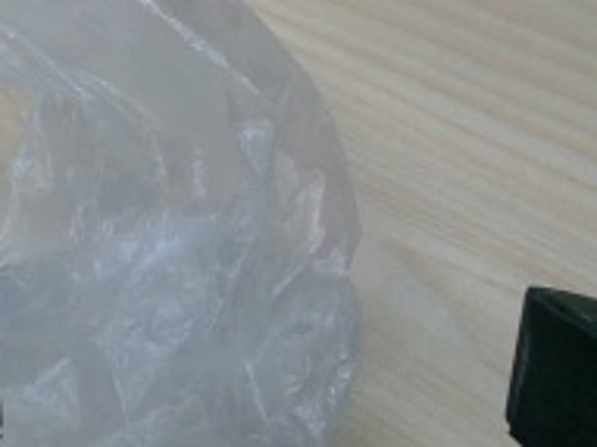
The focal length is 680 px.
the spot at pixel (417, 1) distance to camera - 223 millimetres
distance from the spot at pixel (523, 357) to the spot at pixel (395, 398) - 81 millimetres
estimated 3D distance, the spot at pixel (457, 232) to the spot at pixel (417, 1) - 77 millimetres
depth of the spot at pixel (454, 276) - 190 millimetres
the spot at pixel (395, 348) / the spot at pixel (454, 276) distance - 26 millimetres
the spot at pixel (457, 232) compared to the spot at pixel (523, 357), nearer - the spot at pixel (523, 357)
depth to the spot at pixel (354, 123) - 205 millimetres
